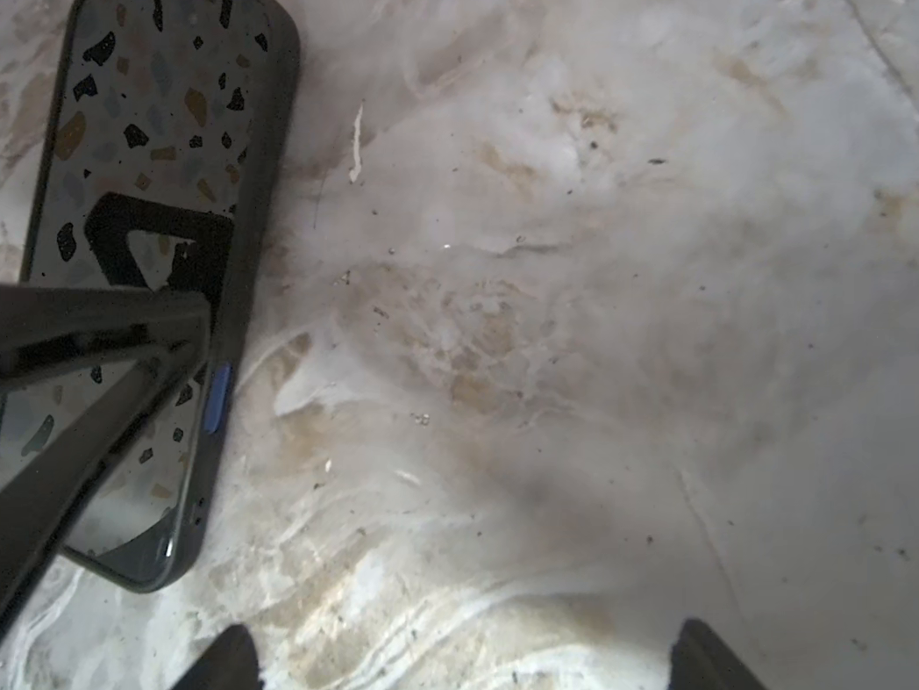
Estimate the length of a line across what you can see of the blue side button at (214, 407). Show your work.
Real size ≈ 1.7 cm
Edges: (208, 433), (226, 364)
Apparent size = sqrt((226 - 208)^2 + (433 - 364)^2) = 71 px
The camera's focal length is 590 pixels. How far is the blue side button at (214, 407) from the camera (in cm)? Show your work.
Distance from the camera = focal length * real size / apparent size = 590 * 1.7 / 71 = 14.1 cm
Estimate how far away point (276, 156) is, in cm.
15.4
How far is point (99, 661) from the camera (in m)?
0.17
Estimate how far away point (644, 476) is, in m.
0.13
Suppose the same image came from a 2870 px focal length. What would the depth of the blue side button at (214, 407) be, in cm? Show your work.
Distance from the camera = focal length * real size / apparent size = 2870 * 1.7 / 71 = 68.7 cm
